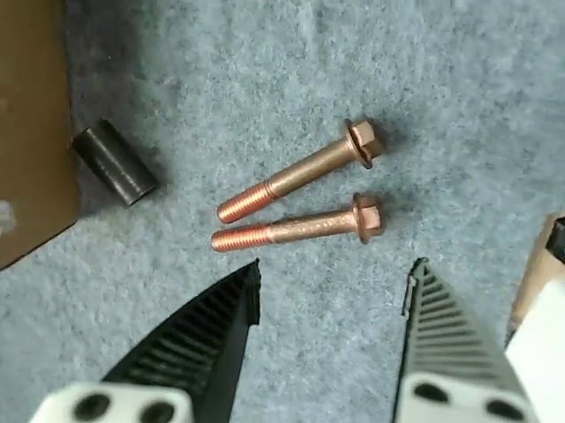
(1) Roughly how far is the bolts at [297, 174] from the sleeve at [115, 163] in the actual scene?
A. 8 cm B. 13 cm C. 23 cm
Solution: A
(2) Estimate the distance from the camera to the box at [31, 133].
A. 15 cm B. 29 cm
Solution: A
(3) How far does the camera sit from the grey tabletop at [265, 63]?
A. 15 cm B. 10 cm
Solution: A
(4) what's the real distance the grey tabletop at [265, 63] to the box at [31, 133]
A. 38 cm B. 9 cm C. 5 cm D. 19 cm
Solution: B
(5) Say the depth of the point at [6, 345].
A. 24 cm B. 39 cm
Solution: A
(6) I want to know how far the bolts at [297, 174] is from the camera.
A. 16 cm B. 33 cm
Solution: A
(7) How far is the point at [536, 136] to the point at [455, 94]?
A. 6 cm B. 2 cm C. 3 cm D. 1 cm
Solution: C
